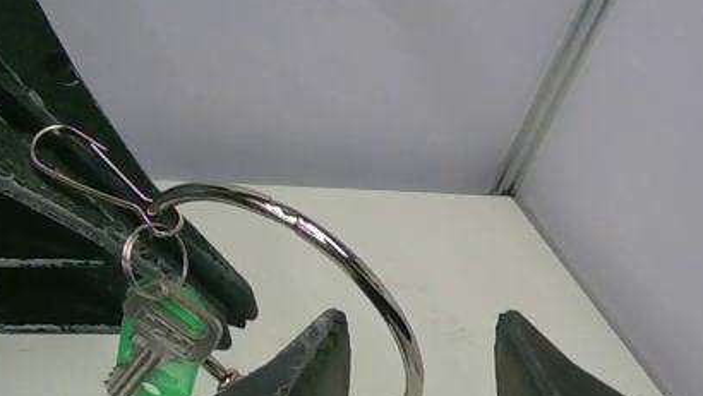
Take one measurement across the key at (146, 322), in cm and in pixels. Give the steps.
True size ≈ 1.9 cm
Opposite edges: (131, 293), (166, 360)
Size in the image = √((166 − 131)² + (360 − 293)²) = 76 px
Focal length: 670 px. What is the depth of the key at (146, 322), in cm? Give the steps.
Depth = focal length × true size / size in the image = 670 × 1.9 / 76 = 16.8 cm
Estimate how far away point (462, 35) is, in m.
0.88
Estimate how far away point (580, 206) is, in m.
0.96
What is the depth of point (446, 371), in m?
0.70
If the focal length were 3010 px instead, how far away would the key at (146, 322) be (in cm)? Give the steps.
Depth = focal length × true size / size in the image = 3010 × 1.9 / 76 = 75.2 cm
